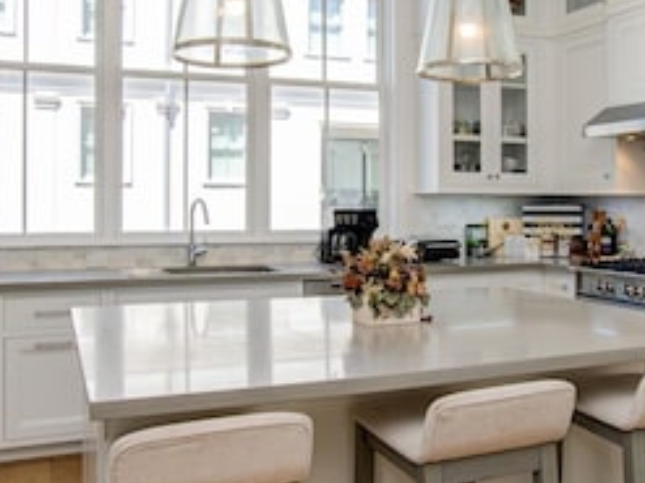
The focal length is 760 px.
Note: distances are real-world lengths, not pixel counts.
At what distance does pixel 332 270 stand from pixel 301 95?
45.4 inches

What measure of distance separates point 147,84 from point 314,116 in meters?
1.02

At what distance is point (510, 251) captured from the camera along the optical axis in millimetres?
4804

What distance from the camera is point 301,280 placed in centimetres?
401

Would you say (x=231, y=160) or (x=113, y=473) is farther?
(x=231, y=160)

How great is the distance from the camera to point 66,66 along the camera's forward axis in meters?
4.16

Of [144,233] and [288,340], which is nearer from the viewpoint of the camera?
[288,340]

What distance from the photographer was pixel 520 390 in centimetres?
176

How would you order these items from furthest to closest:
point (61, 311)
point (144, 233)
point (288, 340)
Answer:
point (144, 233)
point (61, 311)
point (288, 340)

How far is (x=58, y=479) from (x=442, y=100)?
2896mm

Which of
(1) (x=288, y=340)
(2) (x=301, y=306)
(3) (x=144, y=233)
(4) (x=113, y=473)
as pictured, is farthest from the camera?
(3) (x=144, y=233)

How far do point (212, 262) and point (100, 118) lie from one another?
40.1 inches

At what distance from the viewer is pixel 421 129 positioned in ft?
15.5

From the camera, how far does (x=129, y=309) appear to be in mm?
2501

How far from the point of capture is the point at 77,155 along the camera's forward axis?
13.9 ft

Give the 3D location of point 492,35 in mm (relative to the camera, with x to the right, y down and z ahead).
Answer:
(532, -648, 2341)

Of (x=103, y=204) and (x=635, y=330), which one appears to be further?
(x=103, y=204)

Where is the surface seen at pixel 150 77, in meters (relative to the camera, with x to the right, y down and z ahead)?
(-0.97, -0.94, 4.30)

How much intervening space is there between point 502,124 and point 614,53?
782mm

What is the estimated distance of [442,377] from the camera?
1.75 meters

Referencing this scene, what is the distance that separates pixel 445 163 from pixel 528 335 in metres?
2.56

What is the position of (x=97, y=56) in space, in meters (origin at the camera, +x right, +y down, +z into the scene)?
(-1.24, -1.04, 4.21)

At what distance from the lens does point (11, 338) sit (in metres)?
3.58
